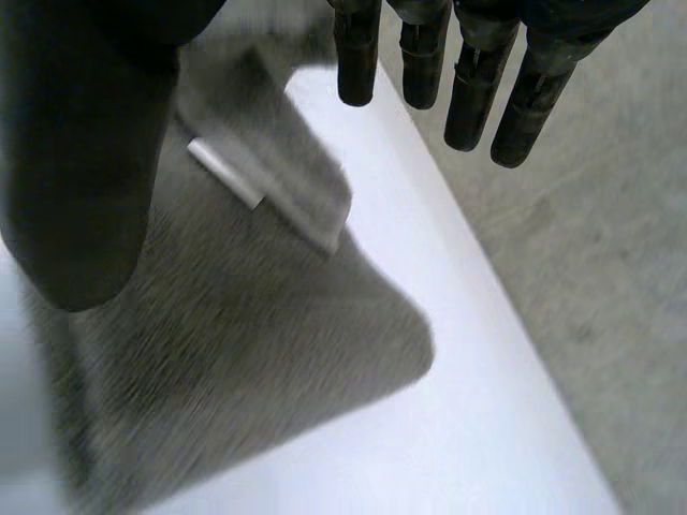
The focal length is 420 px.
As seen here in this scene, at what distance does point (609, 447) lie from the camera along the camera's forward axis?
22.21 inches

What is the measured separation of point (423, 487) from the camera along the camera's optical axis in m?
0.281

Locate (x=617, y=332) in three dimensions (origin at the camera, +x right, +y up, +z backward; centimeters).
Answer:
(37.7, -10.6, -56.8)

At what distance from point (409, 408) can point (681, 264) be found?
0.453 meters

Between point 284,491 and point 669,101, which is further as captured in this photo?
point 669,101

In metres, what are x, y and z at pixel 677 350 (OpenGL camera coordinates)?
(0.427, -0.122, -0.529)

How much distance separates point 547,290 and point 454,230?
16.2 centimetres

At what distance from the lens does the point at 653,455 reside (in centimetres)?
53.6

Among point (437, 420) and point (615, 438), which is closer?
point (437, 420)

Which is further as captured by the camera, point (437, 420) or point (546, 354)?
point (546, 354)

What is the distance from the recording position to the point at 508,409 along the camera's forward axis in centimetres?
46.8

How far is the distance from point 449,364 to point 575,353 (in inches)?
11.89

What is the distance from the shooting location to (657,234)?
550mm

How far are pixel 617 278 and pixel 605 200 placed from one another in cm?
11.0

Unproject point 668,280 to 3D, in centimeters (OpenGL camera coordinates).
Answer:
(42.3, -3.4, -54.0)

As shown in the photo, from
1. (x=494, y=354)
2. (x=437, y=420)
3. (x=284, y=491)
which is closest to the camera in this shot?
(x=284, y=491)

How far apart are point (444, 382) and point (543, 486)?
0.620ft

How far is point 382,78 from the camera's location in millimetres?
784

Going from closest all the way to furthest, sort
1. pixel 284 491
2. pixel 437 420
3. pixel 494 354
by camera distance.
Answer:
pixel 284 491, pixel 437 420, pixel 494 354

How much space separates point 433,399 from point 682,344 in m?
0.397

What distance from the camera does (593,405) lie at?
1.899 feet

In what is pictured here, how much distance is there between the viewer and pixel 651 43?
1.864 feet

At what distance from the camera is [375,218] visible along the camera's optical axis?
0.459 meters
